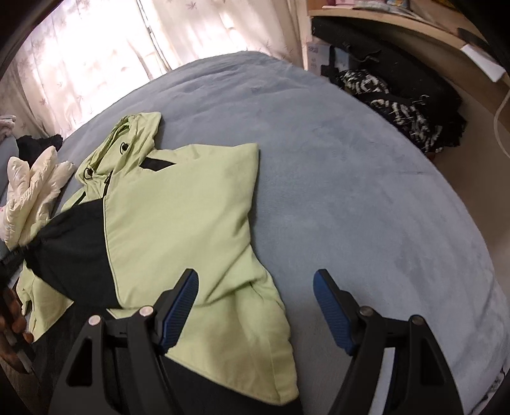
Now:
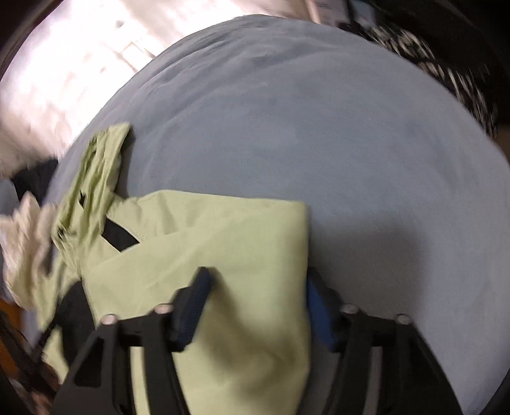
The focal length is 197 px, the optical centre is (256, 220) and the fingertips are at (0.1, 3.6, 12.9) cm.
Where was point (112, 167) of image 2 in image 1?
[154, 131]
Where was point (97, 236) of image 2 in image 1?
[135, 166]
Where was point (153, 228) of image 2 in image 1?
[185, 158]
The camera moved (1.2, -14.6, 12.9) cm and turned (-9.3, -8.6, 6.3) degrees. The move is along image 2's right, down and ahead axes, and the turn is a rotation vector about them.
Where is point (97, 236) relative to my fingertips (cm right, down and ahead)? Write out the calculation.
Same point in image 1: (135, 166)
Lens distortion: too large to triangulate
Depth ≈ 18.8 cm
Right of the camera ≈ -20.1 cm
Down from the camera ≈ 2.0 cm
From the fingertips = (right, down, depth) - fingertips = (-20.1, 2.0, 18.8) - (0.1, 3.6, 12.9) = (-20.2, -1.6, 5.9) cm
If I closed now, would that point be between the fingertips? no
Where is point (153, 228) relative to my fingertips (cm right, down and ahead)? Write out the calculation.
Same point in image 1: (185, 158)
Lens distortion: too large to triangulate
Depth ≈ 16.2 cm
Right of the camera ≈ -9.4 cm
Down from the camera ≈ 0.7 cm
From the fingertips = (right, down, depth) - fingertips = (-9.4, 0.7, 16.2) - (0.1, 3.6, 12.9) = (-9.5, -2.9, 3.3) cm
If I closed now, would that point be between the fingertips? no
